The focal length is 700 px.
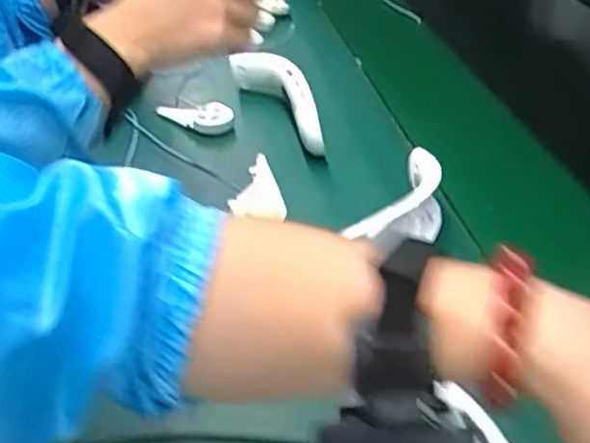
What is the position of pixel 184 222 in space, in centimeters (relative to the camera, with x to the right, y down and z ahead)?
(-4.9, 0.0, 31.2)

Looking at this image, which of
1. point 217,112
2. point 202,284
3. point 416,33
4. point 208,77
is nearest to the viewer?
point 202,284

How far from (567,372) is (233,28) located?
0.361 metres

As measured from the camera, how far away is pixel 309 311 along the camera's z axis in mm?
296

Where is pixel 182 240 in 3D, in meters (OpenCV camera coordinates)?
(-0.050, 0.008, 0.306)

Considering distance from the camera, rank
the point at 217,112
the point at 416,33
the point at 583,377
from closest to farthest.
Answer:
the point at 583,377 < the point at 217,112 < the point at 416,33

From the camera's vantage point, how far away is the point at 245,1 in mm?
535

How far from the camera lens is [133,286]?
0.284 metres

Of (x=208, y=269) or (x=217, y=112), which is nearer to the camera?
(x=208, y=269)

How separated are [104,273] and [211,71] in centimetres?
57.5

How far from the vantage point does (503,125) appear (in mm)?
896

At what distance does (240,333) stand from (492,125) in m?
0.687

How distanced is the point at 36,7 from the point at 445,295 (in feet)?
2.529

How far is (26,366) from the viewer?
271 mm

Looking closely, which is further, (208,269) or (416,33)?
(416,33)

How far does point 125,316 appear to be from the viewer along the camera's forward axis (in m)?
0.286

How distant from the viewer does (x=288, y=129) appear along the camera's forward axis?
74.8cm

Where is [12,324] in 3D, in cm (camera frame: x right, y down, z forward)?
(-10.8, 3.9, 26.8)

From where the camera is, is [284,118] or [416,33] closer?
[284,118]

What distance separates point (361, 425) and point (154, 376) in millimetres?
96

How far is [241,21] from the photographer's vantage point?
0.533 m

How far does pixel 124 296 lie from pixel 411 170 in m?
0.372

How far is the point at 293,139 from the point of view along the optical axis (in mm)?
746
